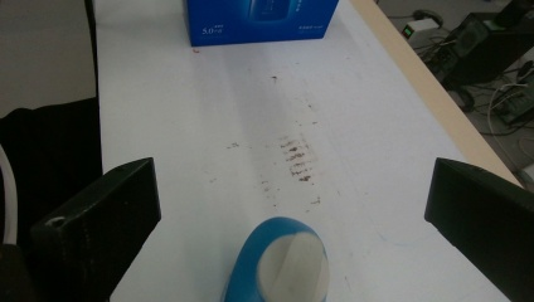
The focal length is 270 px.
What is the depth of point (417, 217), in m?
0.36
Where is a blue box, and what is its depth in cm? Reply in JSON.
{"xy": [224, 22], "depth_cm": 42.6}
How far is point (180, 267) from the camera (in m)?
0.28
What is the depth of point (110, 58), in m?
0.41
